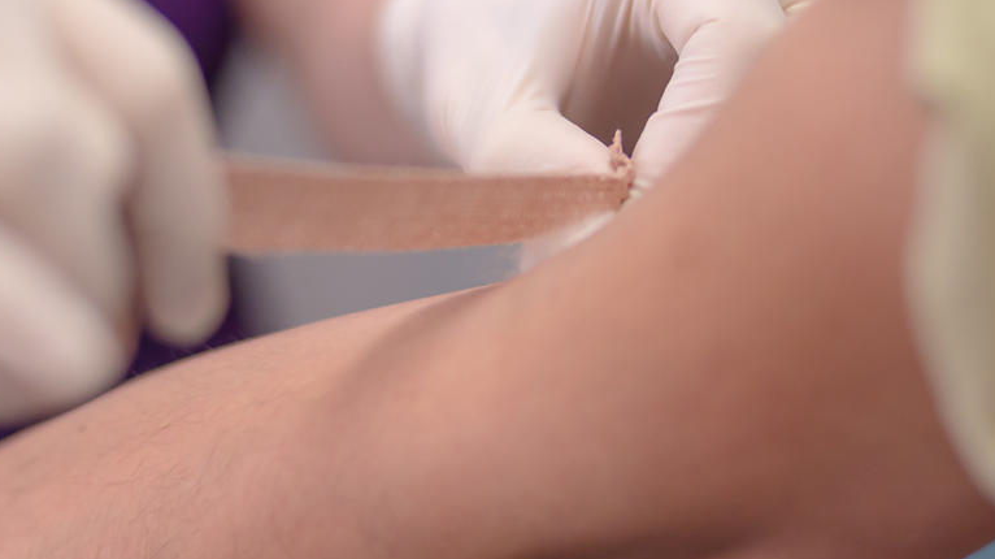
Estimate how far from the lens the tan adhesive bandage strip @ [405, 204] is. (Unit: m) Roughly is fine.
0.28 meters.

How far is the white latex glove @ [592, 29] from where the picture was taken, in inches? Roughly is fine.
Estimated at 14 inches.

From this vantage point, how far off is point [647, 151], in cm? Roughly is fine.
31 centimeters, roughly.

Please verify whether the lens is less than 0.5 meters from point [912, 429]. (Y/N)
Y.

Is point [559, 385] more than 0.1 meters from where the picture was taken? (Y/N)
Y.

